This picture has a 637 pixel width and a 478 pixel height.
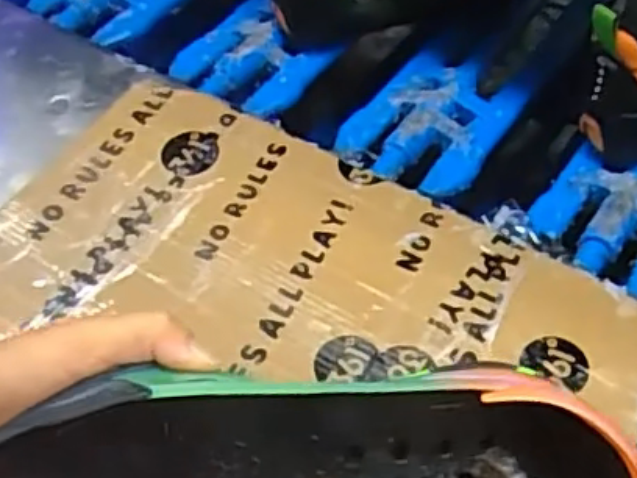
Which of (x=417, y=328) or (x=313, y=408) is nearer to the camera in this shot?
(x=313, y=408)

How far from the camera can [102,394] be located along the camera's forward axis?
302 millimetres

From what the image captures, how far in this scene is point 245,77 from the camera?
2.108 ft

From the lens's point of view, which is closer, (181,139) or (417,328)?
(417,328)

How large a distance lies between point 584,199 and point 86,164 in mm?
310

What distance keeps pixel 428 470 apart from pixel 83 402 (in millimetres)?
130

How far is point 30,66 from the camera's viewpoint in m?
0.609

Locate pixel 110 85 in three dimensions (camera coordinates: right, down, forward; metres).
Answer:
(-0.137, -0.101, 0.588)

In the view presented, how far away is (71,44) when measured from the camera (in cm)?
61.7

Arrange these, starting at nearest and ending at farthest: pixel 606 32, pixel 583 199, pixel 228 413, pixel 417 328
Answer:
1. pixel 228 413
2. pixel 417 328
3. pixel 606 32
4. pixel 583 199

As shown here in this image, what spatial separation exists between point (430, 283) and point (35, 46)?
13.25 inches

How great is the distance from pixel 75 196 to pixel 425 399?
281mm

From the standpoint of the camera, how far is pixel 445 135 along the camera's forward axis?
59.0cm

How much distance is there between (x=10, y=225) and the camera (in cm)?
50.9

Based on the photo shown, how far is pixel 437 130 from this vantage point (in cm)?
58.9

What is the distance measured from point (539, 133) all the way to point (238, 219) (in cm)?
48.9

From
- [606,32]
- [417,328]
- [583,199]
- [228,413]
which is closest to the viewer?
[228,413]

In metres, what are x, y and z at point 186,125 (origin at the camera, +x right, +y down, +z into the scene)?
(-0.081, -0.069, 0.547)

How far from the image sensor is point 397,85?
0.627m

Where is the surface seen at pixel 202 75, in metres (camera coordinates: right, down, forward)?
(-0.084, -0.118, 0.642)

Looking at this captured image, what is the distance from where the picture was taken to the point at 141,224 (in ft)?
1.654

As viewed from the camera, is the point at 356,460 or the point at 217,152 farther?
the point at 217,152

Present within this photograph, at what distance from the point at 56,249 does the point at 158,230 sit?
57 millimetres
